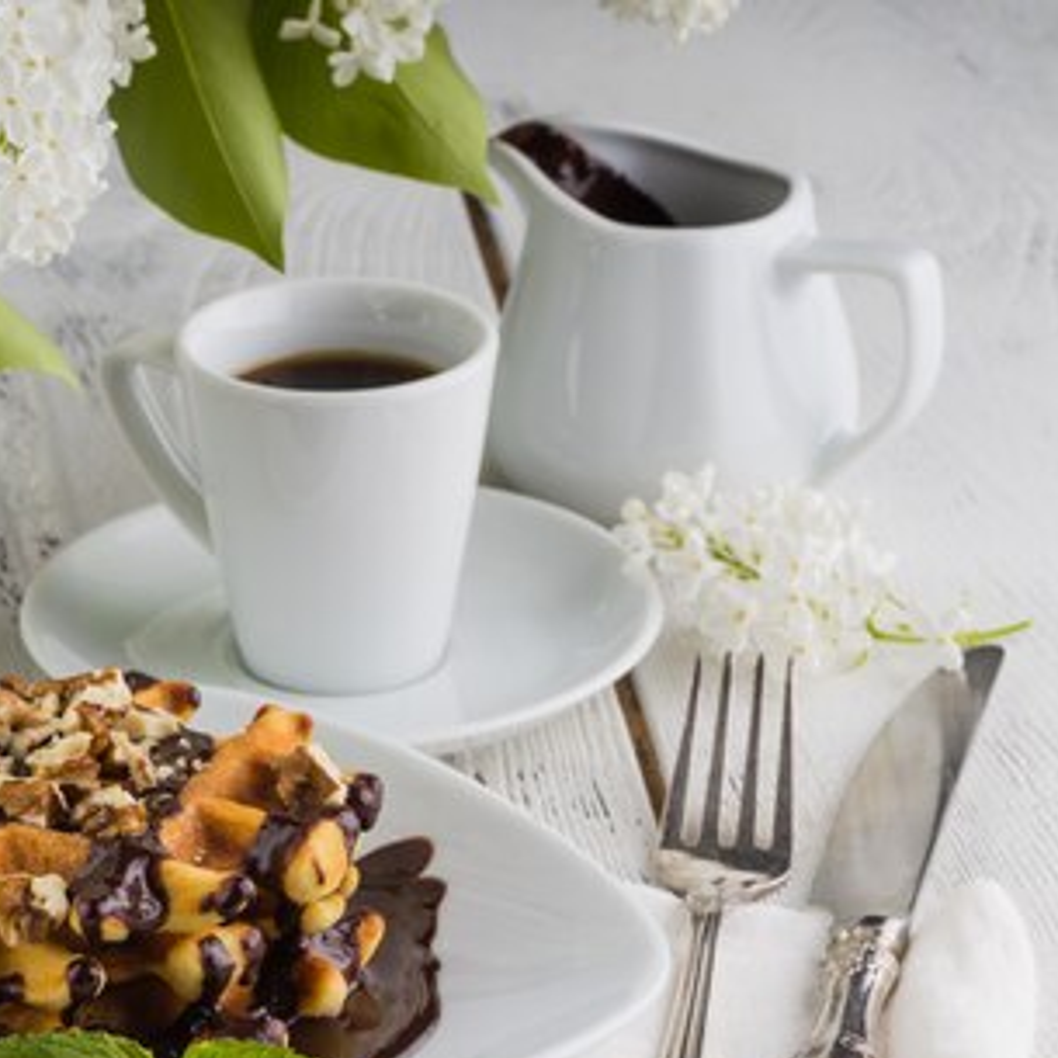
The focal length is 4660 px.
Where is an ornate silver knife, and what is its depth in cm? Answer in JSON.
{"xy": [868, 945], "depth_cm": 86.4}
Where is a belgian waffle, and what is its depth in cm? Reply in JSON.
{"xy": [64, 872], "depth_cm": 80.1}
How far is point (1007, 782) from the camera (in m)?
0.95
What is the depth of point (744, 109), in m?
1.31
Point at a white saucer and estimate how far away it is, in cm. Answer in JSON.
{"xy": [490, 664], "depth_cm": 99.1}
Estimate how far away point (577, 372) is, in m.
1.04
